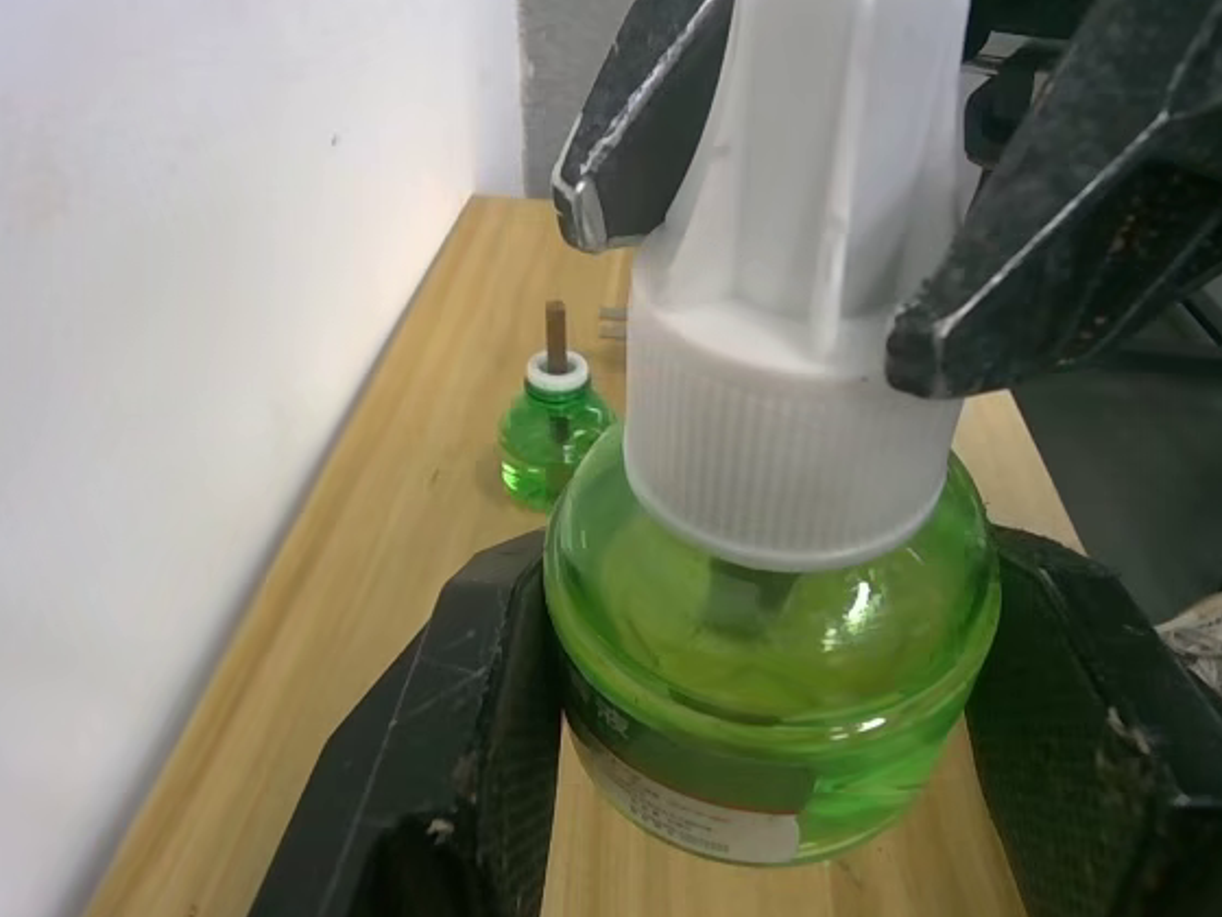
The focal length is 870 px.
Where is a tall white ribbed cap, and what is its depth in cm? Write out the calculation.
Position in the image: (775, 450)
Edge pixels: (638, 258), (934, 264)
Size in pixels = √((934 - 638)² + (264 - 258)²) = 296 px
True size ≈ 2.1 cm
Depth = focal length · true size / size in pixels = 870 · 2.1 / 296 = 6.2 cm
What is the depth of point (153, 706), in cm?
23.3
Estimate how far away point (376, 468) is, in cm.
32.5
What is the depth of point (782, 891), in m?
0.219
